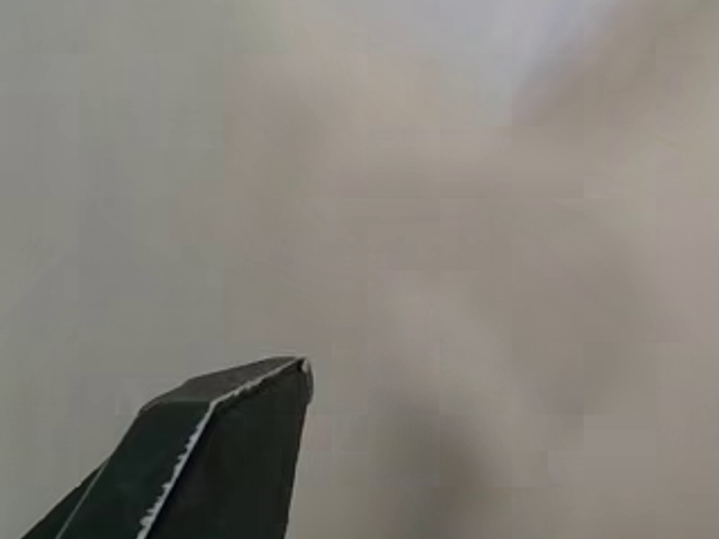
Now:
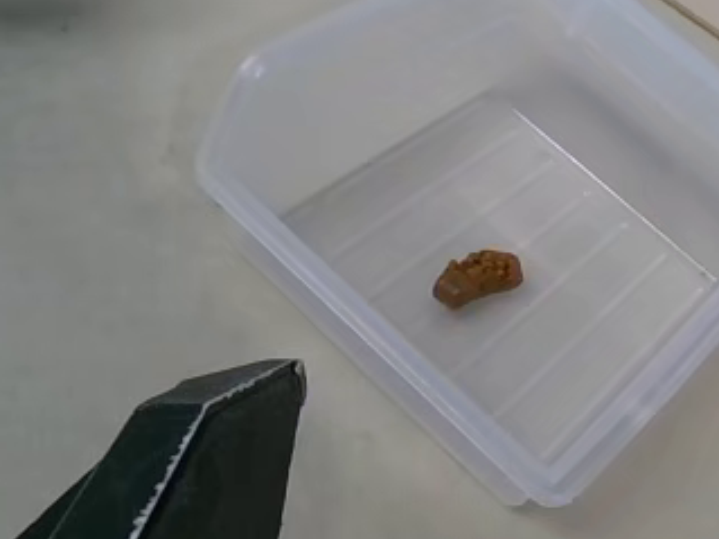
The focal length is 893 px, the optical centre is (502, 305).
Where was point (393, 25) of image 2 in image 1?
out of view
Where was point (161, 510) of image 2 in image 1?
on the gripper
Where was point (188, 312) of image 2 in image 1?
out of view
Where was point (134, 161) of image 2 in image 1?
out of view
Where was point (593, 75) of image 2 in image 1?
out of view
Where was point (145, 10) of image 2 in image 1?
out of view
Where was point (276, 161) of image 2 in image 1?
out of view
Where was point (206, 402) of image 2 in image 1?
on the gripper
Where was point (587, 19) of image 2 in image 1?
out of view
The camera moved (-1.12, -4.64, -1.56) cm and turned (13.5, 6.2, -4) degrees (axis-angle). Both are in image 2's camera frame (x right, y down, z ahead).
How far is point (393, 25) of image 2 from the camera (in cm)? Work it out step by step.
Match in image 1: out of view, so can't triangulate
Depth by eye ≈ 23.9 cm
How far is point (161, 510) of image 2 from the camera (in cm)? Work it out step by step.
Match in image 1: it moves with the camera, so can't triangulate
Depth by eye ≈ 6.5 cm
